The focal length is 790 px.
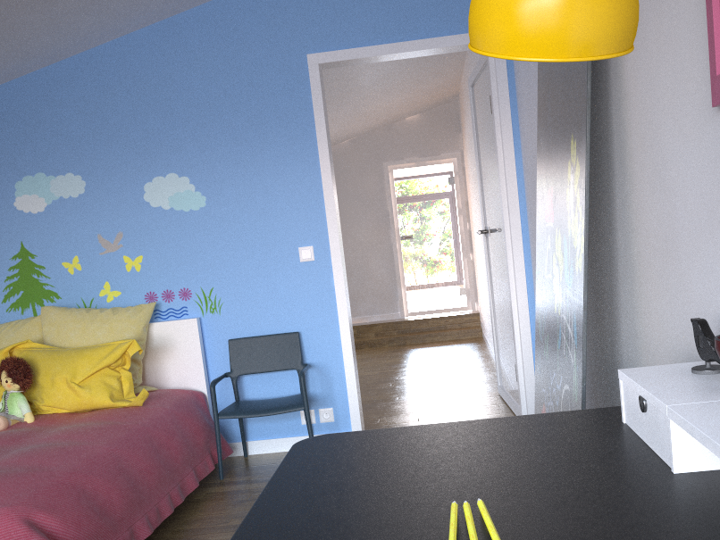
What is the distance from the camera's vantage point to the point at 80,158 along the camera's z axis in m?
4.44

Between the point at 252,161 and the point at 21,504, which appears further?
the point at 252,161

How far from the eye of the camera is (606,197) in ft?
7.47

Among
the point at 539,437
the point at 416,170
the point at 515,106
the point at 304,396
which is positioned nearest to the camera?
the point at 539,437

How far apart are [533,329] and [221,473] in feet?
5.95

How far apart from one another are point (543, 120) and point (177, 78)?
2323 millimetres

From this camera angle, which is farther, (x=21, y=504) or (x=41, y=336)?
(x=41, y=336)

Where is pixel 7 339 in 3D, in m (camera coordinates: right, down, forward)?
(-1.84, 0.37, 4.19)

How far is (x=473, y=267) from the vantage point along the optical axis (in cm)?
1073

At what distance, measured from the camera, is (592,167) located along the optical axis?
244 centimetres

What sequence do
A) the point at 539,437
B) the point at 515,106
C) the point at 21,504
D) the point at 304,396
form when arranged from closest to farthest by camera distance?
the point at 539,437 < the point at 21,504 < the point at 304,396 < the point at 515,106

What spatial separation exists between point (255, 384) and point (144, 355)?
2.06 ft

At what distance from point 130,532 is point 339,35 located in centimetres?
270

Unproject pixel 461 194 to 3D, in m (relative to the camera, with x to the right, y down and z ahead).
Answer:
(1.36, -1.01, 10.69)

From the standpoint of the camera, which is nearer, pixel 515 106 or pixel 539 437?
pixel 539 437

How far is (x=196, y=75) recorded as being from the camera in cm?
436

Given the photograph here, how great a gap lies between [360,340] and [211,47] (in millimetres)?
6401

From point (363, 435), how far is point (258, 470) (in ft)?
8.89

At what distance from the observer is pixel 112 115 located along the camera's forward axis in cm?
441

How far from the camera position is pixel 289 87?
4311 millimetres

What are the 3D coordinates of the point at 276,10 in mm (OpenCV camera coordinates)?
(-437, -1361, 4299)

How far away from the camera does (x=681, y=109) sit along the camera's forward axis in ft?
5.11

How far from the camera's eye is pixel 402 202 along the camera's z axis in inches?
426
